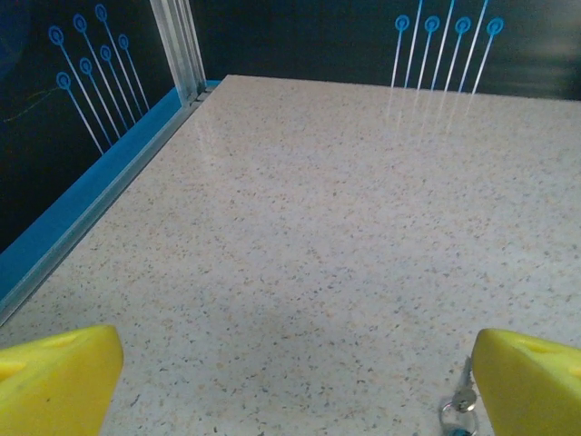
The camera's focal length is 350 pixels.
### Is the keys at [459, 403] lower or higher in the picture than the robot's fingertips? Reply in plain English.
The keys at [459, 403] is lower in the picture.

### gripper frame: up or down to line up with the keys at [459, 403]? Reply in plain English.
In the end effector's frame, pointing straight at the keys at [459, 403] requires the gripper to move down.

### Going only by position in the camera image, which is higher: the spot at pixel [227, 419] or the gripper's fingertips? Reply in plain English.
In the camera image, the gripper's fingertips appear higher than the spot at pixel [227, 419].

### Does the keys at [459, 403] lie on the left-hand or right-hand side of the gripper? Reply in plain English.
Relative to the gripper, the keys at [459, 403] is on the right.

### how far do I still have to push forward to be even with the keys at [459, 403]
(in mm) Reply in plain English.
The axial distance from the jaws to the keys at [459, 403] is 76 millimetres.

